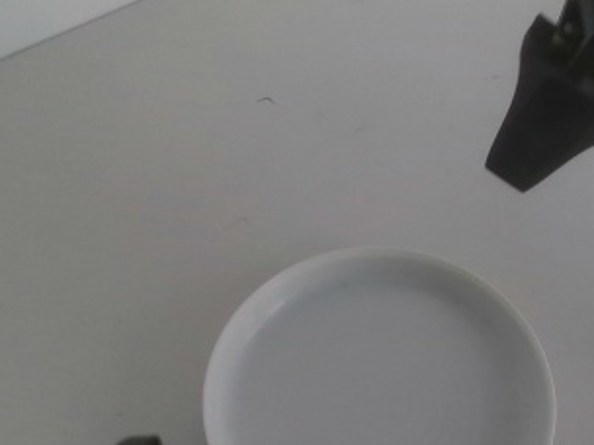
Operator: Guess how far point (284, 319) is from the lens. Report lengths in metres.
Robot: 0.556 metres.
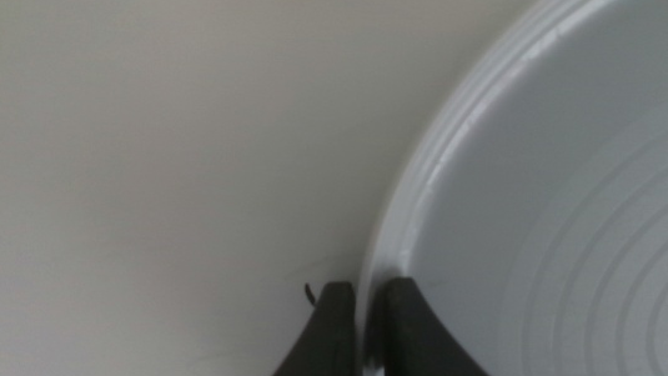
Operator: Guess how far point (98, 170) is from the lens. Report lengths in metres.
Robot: 0.113 metres.
